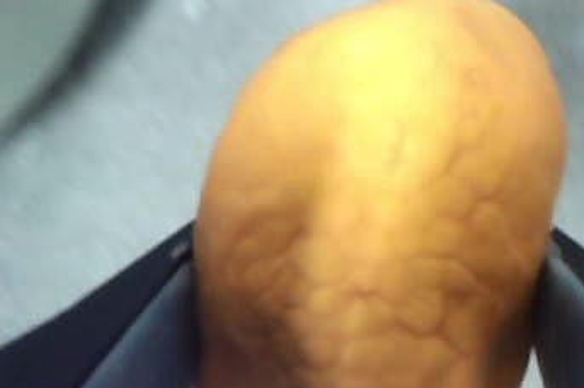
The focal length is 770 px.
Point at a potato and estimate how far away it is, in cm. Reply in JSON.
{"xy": [380, 232], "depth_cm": 9.3}
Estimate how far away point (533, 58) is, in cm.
11.6
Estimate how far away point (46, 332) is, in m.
0.091
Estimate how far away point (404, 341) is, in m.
0.093
